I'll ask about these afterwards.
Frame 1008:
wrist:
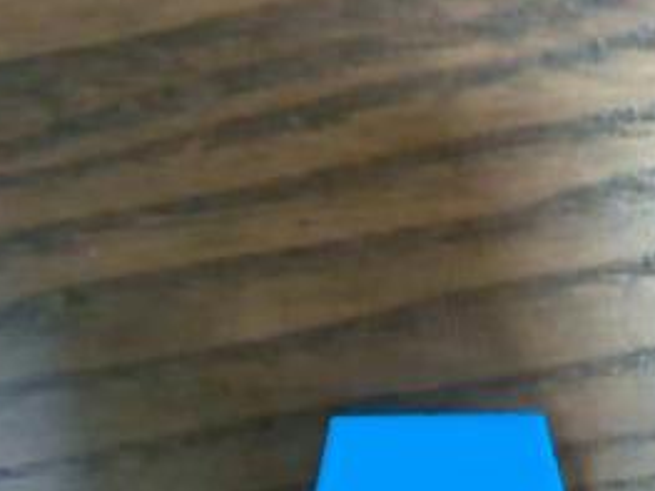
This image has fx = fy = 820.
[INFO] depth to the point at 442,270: 88 mm
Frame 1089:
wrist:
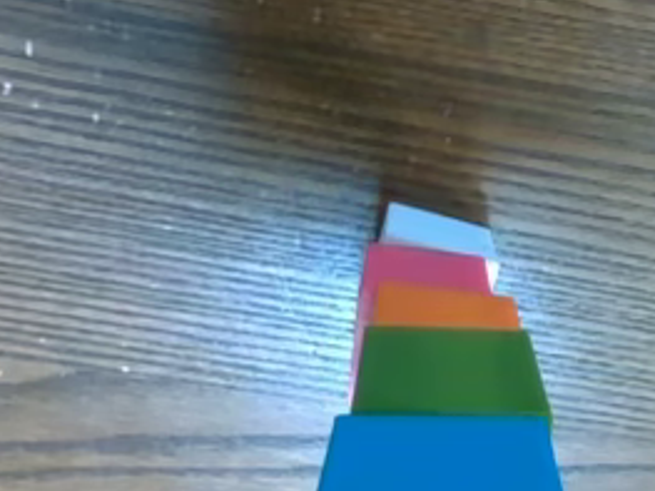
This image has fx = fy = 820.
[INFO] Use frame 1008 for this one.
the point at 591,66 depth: 80 mm
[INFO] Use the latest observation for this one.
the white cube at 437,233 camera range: 192 mm
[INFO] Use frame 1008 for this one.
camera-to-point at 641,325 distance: 87 mm
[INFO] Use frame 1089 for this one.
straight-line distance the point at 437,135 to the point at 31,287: 108 mm
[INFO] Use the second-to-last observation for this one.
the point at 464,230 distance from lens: 87 mm
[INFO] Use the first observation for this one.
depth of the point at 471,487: 80 mm
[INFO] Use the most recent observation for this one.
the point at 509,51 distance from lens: 186 mm
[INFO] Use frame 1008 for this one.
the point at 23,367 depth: 97 mm
